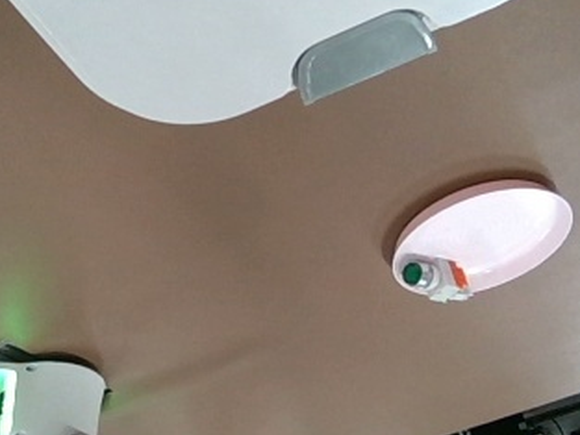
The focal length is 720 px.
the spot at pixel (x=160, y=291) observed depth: 734mm
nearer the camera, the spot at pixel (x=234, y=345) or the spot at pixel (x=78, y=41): The spot at pixel (x=78, y=41)
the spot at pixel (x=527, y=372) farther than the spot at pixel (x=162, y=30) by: 798mm
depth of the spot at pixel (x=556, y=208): 712mm
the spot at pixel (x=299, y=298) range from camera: 794mm
